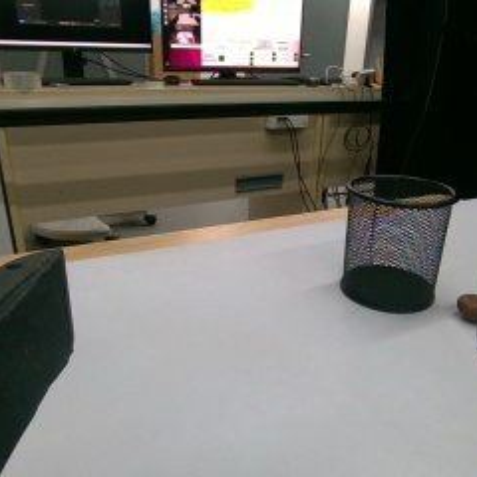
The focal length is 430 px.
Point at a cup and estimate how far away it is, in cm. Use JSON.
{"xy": [400, 203], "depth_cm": 32.2}
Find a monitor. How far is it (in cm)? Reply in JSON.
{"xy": [233, 36], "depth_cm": 176.2}
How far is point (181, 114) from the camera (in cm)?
117.2
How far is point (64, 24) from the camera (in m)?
1.585
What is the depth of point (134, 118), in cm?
113.0
